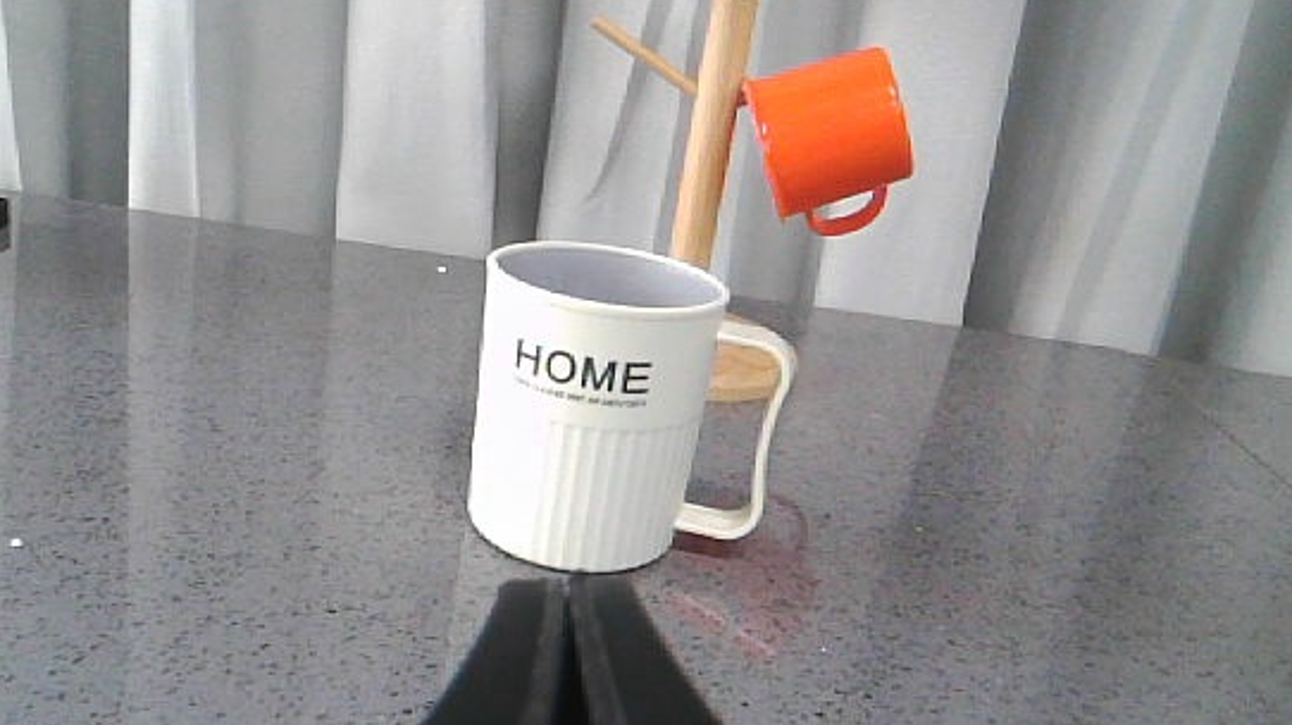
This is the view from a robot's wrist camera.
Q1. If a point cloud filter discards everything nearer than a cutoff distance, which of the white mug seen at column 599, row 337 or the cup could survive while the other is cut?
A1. The cup

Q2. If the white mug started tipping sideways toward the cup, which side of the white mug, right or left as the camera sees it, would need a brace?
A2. Right

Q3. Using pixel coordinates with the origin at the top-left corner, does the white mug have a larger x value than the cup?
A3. No

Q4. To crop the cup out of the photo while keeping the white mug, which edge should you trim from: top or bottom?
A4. Top

